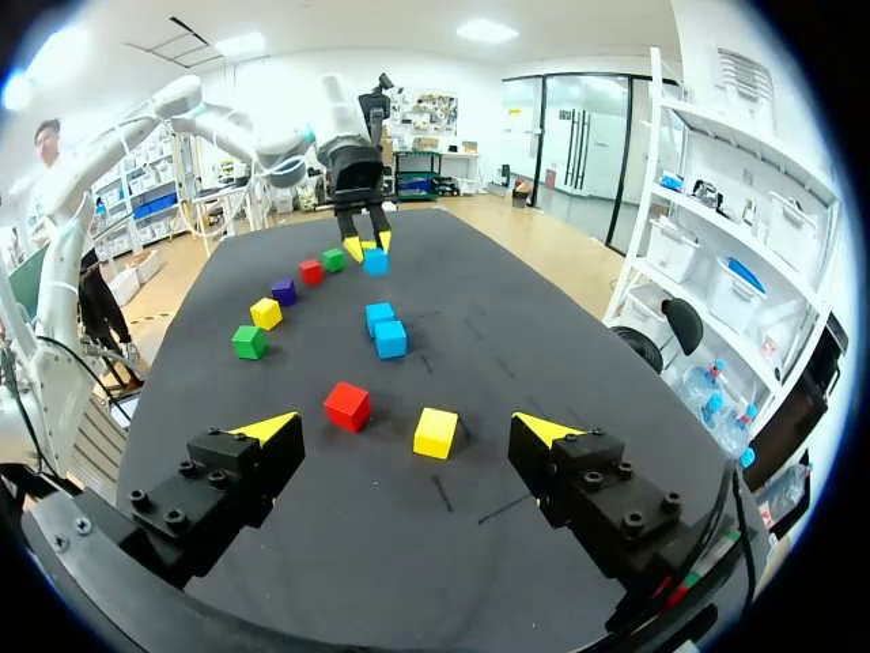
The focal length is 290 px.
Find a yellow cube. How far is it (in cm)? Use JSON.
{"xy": [437, 429], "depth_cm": 21.7}
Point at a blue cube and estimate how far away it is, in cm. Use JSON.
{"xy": [390, 340], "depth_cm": 31.3}
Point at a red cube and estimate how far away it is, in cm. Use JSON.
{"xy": [348, 407], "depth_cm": 23.2}
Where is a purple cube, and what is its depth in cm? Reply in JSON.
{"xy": [282, 289], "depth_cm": 39.1}
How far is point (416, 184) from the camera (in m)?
3.951
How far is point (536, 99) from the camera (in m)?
3.243
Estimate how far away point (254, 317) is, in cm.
35.2
